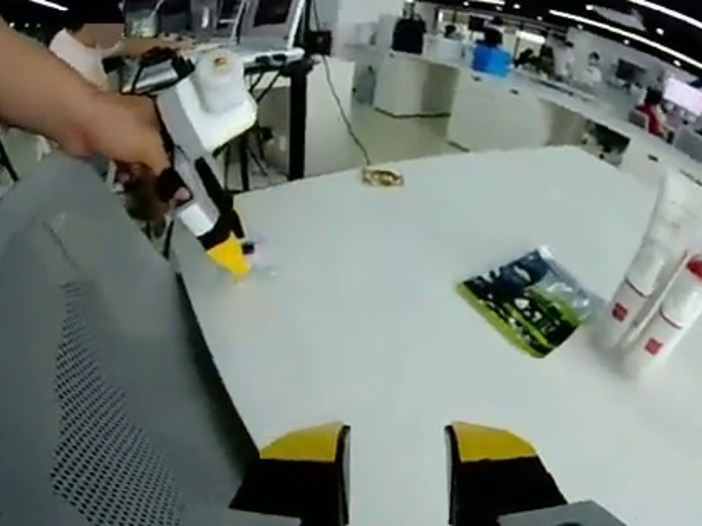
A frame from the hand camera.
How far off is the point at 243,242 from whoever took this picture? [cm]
37.8 cm

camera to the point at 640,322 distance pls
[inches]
9.1 in

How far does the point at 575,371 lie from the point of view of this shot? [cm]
26.8 cm

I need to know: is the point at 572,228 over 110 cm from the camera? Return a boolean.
false

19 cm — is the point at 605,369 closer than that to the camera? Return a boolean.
false

